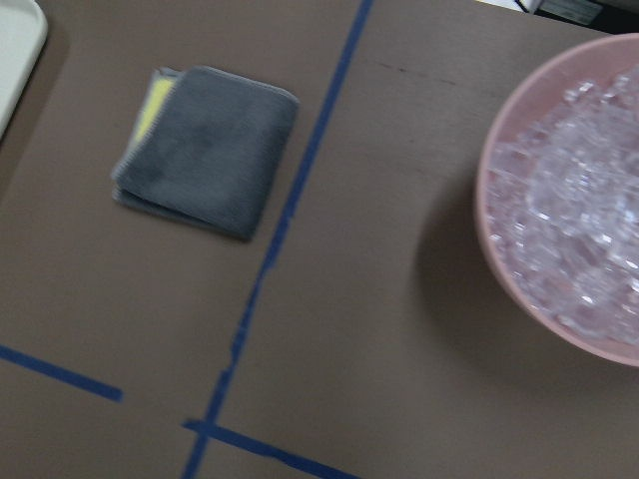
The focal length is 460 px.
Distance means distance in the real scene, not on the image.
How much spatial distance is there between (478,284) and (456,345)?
5.0 centimetres

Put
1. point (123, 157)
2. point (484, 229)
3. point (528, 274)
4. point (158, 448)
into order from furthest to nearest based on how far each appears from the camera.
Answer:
point (123, 157) → point (158, 448) → point (528, 274) → point (484, 229)

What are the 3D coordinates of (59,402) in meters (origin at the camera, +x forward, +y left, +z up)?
(0.359, 0.204, -0.129)

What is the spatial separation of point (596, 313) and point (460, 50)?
23.3 centimetres

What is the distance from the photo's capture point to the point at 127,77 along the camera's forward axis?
402 millimetres

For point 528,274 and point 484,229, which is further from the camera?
point 528,274

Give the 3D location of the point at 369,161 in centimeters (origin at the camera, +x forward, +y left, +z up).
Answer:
(37.7, -4.0, 6.3)

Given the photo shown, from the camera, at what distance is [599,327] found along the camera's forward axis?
1.031 feet

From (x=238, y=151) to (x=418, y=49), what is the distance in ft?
0.57

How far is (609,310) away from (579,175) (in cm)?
9.8

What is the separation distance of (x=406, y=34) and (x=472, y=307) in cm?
23.5

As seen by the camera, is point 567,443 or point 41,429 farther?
point 41,429

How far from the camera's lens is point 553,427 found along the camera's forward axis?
1.103 feet

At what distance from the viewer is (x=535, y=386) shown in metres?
0.34

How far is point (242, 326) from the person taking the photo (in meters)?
0.36

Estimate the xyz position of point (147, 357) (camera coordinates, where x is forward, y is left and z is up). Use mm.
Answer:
(361, 135, -94)

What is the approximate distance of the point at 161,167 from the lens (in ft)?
1.21

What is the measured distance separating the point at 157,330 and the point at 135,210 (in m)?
0.10

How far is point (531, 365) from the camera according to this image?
1.128 ft

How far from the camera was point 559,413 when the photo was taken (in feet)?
1.11

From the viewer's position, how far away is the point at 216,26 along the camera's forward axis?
15.98 inches

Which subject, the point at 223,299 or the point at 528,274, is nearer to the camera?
the point at 528,274

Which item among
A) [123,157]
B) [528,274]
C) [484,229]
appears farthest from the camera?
[123,157]
